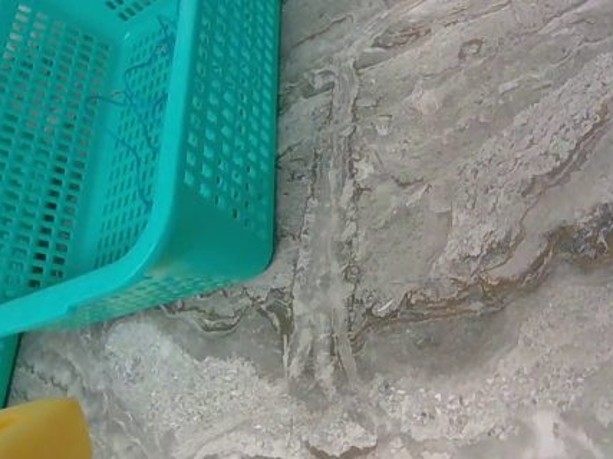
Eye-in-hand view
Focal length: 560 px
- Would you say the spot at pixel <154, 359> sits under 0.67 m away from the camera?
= yes
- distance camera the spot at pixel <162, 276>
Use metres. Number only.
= 0.276
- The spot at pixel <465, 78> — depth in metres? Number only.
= 0.287
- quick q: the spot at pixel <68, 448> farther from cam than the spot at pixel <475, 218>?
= no
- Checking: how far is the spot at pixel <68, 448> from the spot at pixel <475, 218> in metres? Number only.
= 0.206
